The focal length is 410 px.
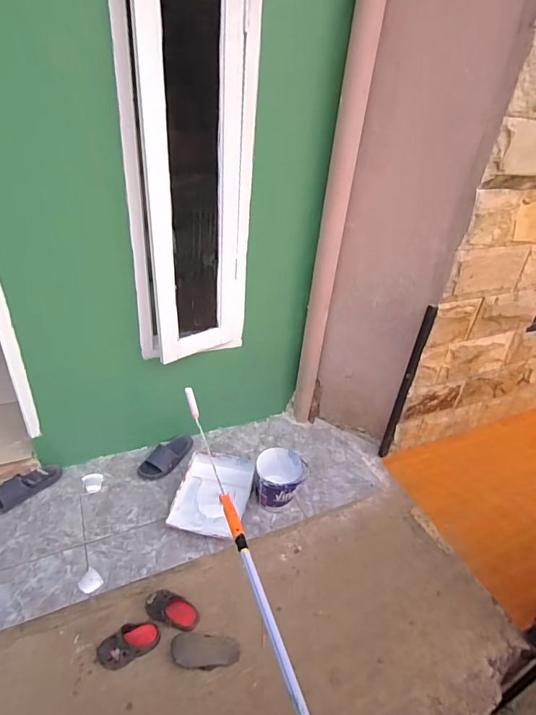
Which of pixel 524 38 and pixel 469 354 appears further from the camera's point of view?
pixel 469 354

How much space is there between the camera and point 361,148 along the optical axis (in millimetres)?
1431

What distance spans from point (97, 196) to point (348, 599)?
5.148 feet

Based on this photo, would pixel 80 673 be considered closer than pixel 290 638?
Yes

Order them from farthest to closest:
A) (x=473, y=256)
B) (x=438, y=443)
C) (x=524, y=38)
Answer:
(x=438, y=443) > (x=473, y=256) > (x=524, y=38)

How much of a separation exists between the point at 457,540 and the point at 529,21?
5.659ft

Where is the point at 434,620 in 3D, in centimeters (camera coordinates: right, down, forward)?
(54.1, 85.3, 134.3)

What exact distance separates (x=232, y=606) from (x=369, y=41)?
182.6 centimetres

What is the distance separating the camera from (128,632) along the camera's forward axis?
122.8cm

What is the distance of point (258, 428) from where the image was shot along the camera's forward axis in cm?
196.2

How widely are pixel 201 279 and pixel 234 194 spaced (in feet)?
1.018

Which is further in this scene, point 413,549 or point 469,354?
point 469,354

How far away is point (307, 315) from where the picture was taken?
1775 mm

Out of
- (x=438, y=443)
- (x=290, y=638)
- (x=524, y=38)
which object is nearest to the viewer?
(x=524, y=38)

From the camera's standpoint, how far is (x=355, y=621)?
4.270ft

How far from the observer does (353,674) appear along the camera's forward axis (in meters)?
1.194

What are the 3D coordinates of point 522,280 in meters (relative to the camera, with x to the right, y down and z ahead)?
(1.004, -0.303, 1.631)

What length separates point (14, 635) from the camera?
1194 mm

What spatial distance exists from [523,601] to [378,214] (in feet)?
4.807

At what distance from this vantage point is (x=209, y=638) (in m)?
1.260

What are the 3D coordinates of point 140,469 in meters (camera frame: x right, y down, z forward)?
(-0.518, 0.453, 1.679)

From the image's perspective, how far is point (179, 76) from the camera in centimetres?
113.9

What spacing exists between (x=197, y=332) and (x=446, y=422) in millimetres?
1231
